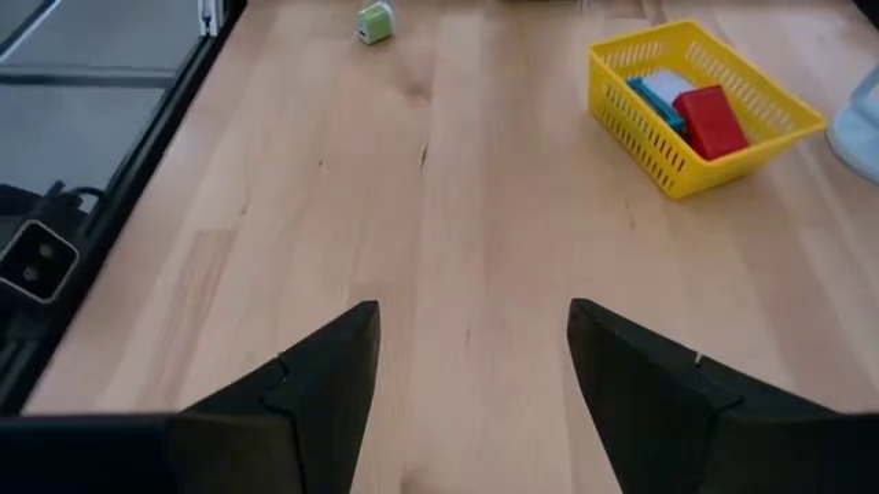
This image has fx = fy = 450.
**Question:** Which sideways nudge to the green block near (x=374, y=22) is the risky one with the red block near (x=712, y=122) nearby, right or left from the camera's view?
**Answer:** Right

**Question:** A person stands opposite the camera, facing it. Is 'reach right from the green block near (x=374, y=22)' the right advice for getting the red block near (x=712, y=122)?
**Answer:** No

